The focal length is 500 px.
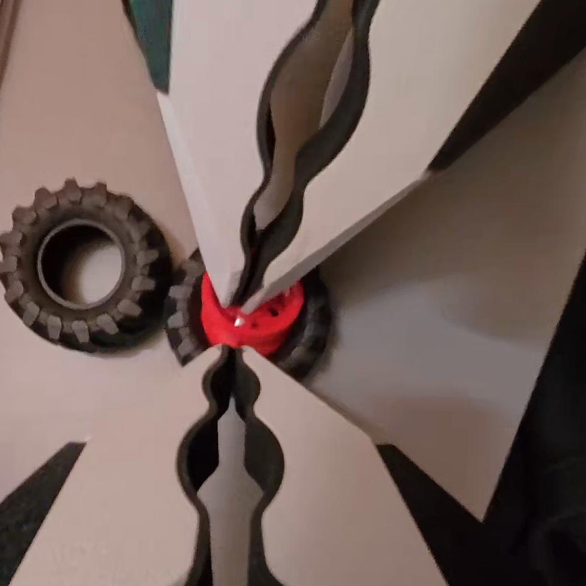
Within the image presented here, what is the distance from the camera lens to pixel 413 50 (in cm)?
10.5

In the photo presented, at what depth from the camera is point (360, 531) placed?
0.07 meters

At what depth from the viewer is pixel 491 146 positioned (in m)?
0.21

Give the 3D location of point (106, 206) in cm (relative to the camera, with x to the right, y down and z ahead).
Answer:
(-6.1, -2.5, 16.4)

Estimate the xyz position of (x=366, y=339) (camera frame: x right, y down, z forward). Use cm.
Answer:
(2.5, 2.0, 18.9)

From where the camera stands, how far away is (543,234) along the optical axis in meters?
0.20

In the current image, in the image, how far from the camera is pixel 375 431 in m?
0.18

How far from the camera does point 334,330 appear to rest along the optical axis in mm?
189

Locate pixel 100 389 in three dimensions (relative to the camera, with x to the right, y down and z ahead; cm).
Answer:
(-7.2, 3.7, 17.4)

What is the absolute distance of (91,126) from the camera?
0.640ft

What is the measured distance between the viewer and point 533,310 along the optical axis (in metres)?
0.20

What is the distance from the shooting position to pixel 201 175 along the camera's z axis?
11.9 centimetres
